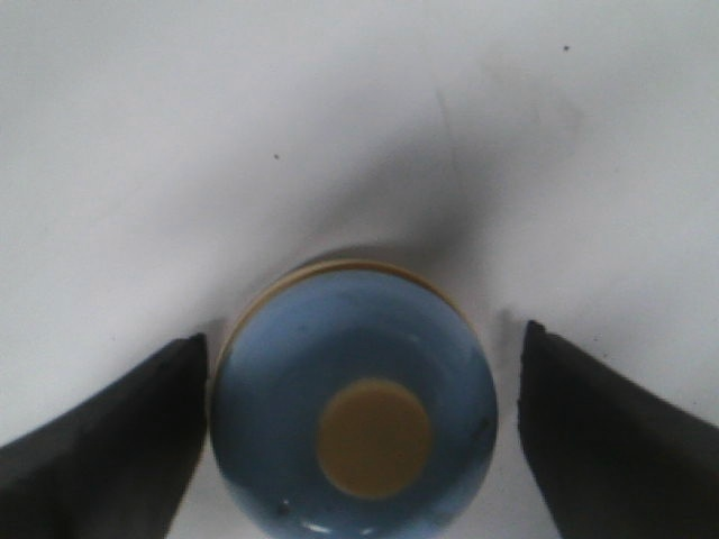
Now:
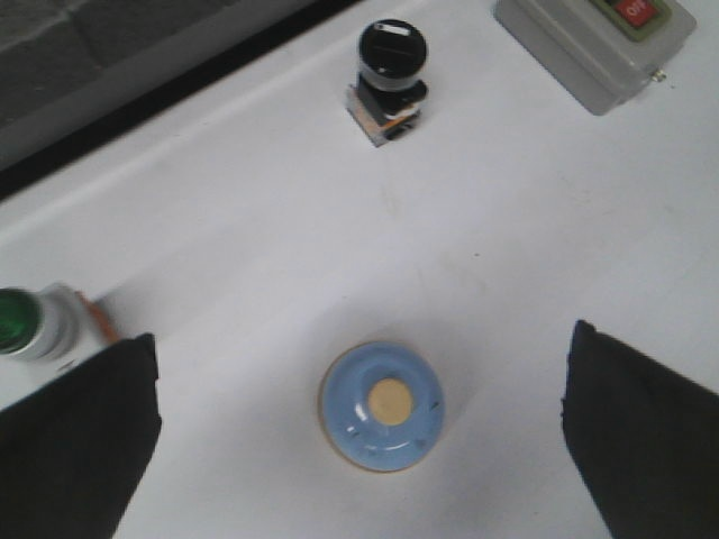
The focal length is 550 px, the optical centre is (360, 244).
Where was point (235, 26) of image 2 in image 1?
out of view
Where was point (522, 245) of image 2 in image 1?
[661, 33]
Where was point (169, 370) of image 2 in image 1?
out of view
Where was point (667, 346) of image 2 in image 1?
out of view
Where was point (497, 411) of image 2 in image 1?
hidden
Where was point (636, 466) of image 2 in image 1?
on the gripper
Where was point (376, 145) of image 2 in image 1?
out of view
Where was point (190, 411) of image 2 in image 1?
out of view
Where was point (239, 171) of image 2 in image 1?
out of view
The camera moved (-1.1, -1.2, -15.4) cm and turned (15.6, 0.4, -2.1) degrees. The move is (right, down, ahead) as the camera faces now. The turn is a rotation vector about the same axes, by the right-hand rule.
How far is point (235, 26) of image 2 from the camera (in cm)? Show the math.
In image 1: out of view, so can't triangulate
Estimated depth ≈ 30.7 cm
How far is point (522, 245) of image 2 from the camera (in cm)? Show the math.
In image 1: (661, 33)
Lens distortion: small
Corrected for the turn = (661, 33) rotated by (-15.6, -0.4, 2.1) degrees = (643, 203)
Shift in x = 643 - 522 = 121 px
Pixels from centre = 643 - 360 = 283 px
Depth = (focal length · move right - pixels from centre · move ahead) / shift = (550 · (-1.1) - 283 · (-15.4)) / 121 = (-605 - (-4358.2)) / 121 = 3753.2 / 121 = 31.0 cm
